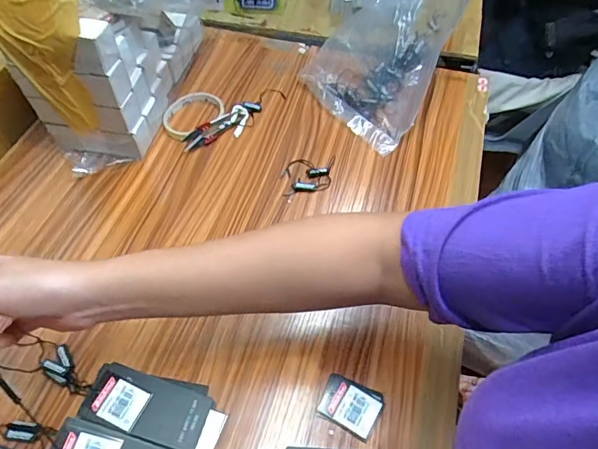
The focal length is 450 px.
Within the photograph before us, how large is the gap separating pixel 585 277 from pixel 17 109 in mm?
689

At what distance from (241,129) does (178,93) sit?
0.14m

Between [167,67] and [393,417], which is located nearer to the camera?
[393,417]

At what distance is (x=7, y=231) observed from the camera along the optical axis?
0.54 m

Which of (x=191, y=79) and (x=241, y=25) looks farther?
(x=241, y=25)

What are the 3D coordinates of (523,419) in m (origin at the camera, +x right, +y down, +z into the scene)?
(0.122, 0.106, 0.248)

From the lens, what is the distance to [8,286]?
0.30 meters

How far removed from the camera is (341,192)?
0.56 m

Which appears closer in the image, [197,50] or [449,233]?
[449,233]

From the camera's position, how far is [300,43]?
74.4cm

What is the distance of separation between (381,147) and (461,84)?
0.646ft

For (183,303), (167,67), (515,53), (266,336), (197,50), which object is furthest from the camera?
(515,53)

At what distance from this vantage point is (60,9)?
439mm

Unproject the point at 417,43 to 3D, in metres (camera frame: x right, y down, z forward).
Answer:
(0.191, -0.291, 0.720)

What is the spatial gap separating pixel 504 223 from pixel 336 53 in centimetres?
47.6

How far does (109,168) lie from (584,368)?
549mm

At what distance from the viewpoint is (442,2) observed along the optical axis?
792 millimetres

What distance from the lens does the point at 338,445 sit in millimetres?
396

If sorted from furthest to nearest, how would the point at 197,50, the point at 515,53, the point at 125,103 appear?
1. the point at 515,53
2. the point at 197,50
3. the point at 125,103

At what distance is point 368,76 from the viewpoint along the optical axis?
2.182 feet

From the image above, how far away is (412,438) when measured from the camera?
410 mm

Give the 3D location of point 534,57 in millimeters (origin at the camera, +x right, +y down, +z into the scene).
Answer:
(564, -401, 1080)

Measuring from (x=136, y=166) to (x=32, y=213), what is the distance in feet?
0.45
